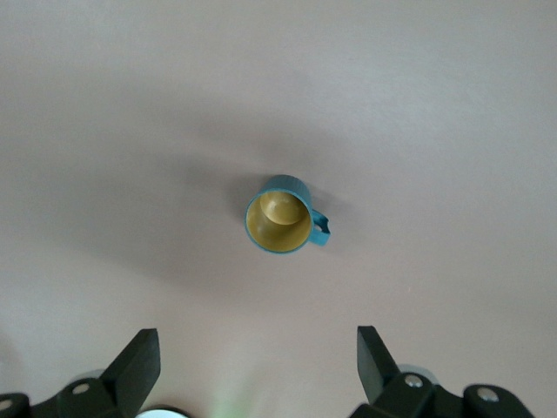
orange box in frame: no
